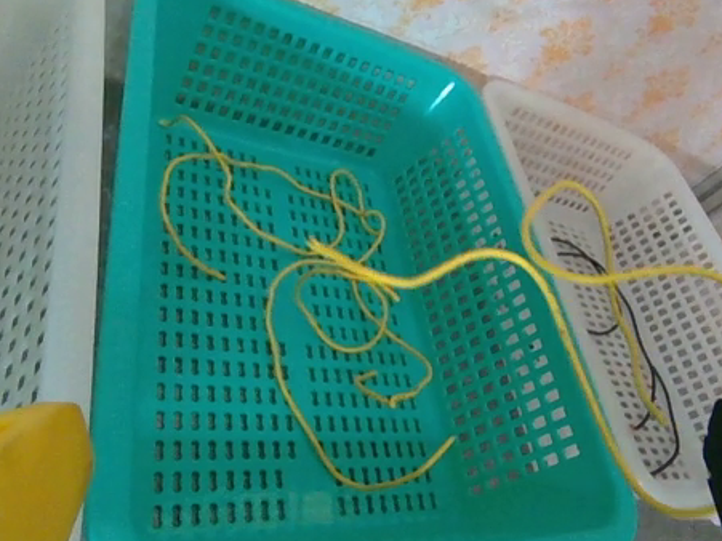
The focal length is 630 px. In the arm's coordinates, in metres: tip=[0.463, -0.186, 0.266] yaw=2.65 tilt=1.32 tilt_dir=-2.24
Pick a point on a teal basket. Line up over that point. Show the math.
Teal basket: at (210, 488)
Where the gripper would land: below the picture
Offset right in the picture ≈ 0.051 m
Offset up in the picture ≈ 0.083 m
Picture right, in the arm's axes = (cos(yaw), sin(yaw)) = (cos(2.65), sin(2.65)) = (-0.882, 0.472)
Picture up, in the arm's axes = (-sin(yaw), cos(yaw)) = (-0.472, -0.882)
Move = offset right × picture right + offset up × picture up = 0.051 × (-0.882, 0.472) + 0.083 × (-0.472, -0.882) = (-0.084, -0.049) m
Goal = tip + move = (0.463, -0.186) + (-0.084, -0.049) = (0.379, -0.235) m
Distance to move = √((-0.084)² + (-0.049)²) = 0.097 m
Lined up before moving (within 0.02 m)? 0.097 ≥ 0.02, so no
